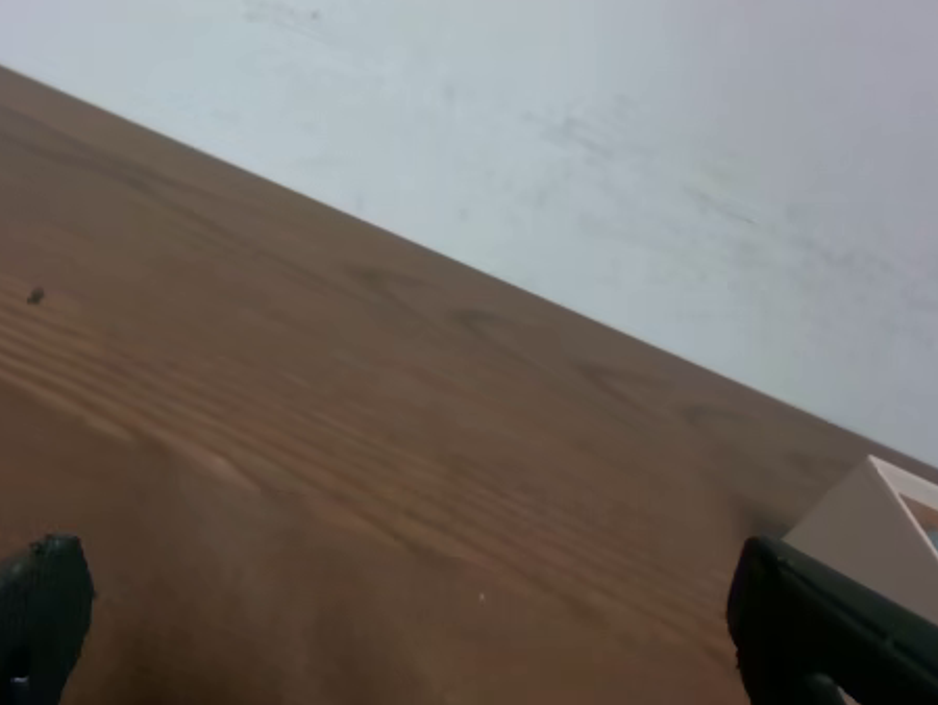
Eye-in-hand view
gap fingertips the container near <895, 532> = 33.7cm
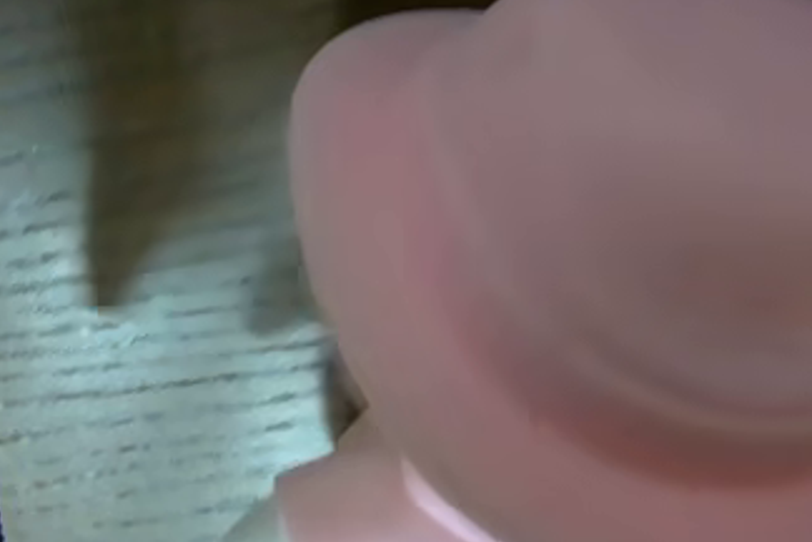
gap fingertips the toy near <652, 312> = 4.3cm
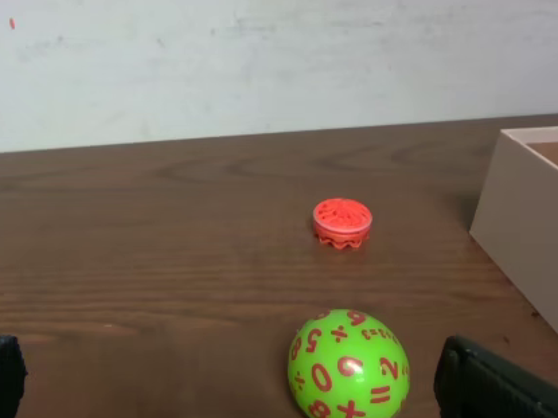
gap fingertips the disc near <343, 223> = 30.8cm
